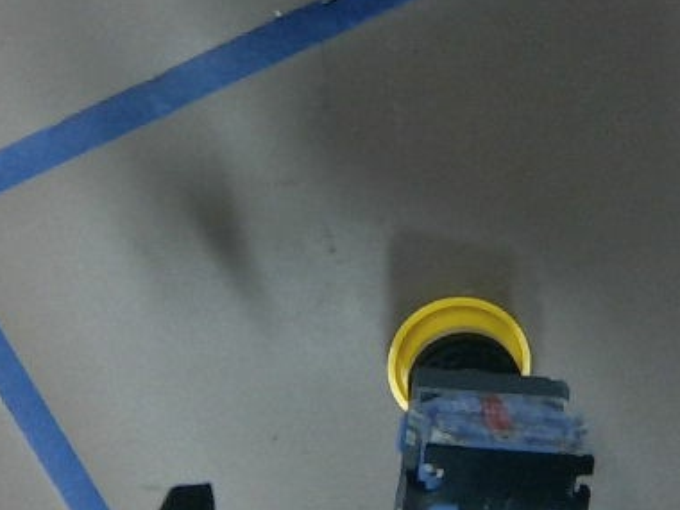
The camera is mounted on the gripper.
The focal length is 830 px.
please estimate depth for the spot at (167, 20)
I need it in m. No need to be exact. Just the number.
0.21
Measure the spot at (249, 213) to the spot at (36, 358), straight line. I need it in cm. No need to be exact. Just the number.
7
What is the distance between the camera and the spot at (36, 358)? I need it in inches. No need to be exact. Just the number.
9
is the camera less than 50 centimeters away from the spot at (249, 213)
Yes
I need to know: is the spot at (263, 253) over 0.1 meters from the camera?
Yes
